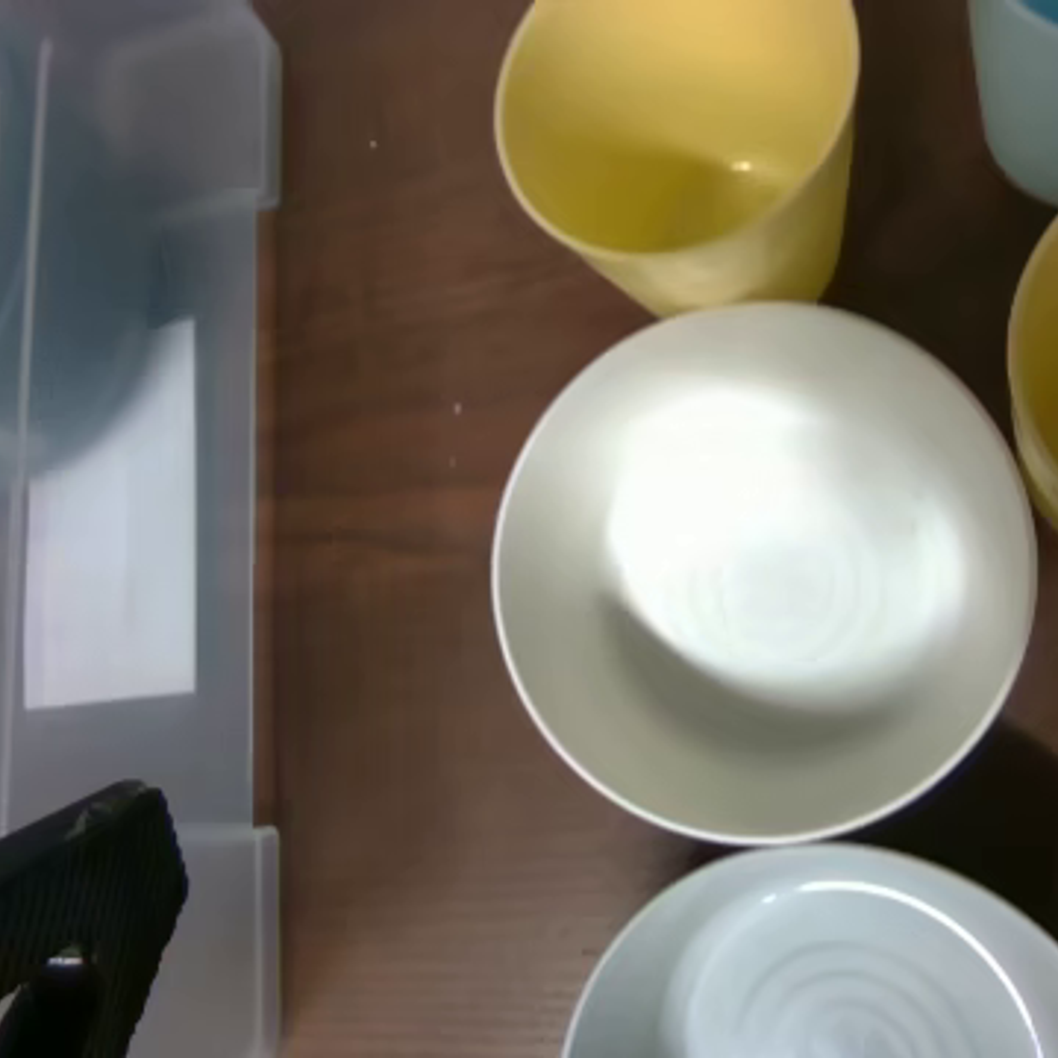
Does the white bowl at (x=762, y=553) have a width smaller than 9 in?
Yes.
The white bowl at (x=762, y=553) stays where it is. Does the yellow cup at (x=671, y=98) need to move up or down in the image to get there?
Down.
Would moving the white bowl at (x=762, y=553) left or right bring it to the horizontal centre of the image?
Left.
